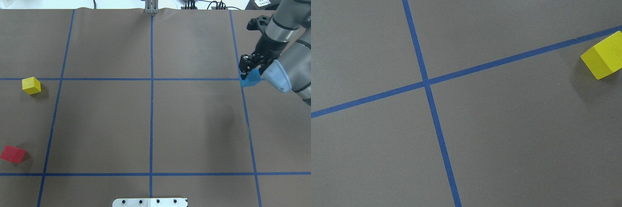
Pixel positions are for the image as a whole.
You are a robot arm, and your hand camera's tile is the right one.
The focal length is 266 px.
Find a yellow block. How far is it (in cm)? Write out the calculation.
Location: (605, 55)
Opposite edges: (599, 42), (617, 71)
Size in pixels = √((617 − 599)² + (71 − 42)²) = 34 px
Real size ≈ 5.0 cm
Depth = focal length × real size / size in pixels = 266 × 5.0 / 34 = 39.1 cm
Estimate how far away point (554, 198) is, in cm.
41.6
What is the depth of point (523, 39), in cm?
46.4
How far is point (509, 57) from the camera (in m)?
0.460
